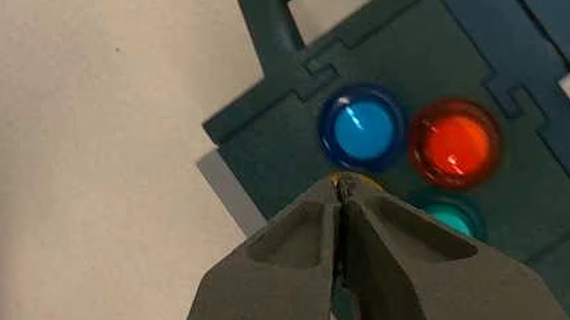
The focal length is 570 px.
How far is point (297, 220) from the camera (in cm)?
10.6
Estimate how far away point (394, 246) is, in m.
0.094
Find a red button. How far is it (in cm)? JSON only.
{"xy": [454, 138], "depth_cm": 19.3}
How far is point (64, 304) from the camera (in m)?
0.319
